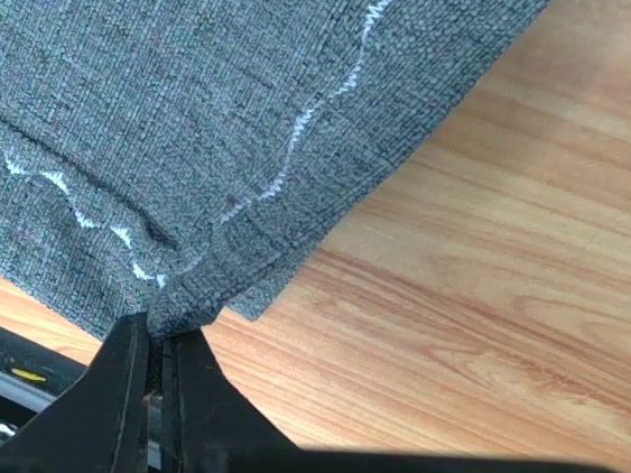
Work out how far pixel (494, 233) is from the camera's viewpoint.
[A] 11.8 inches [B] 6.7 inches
[B] 6.7 inches
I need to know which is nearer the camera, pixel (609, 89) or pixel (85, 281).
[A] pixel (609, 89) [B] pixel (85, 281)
[A] pixel (609, 89)
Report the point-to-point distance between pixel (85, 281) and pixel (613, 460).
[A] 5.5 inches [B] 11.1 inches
[A] 5.5 inches
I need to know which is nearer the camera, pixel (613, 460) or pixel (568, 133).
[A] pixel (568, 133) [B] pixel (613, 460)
[A] pixel (568, 133)
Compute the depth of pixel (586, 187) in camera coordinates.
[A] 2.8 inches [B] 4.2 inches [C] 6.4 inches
[C] 6.4 inches
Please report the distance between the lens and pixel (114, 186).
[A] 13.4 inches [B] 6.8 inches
[B] 6.8 inches
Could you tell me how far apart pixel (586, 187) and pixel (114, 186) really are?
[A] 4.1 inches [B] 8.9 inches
[A] 4.1 inches
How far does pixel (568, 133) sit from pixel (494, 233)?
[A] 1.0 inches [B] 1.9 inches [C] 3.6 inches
[A] 1.0 inches
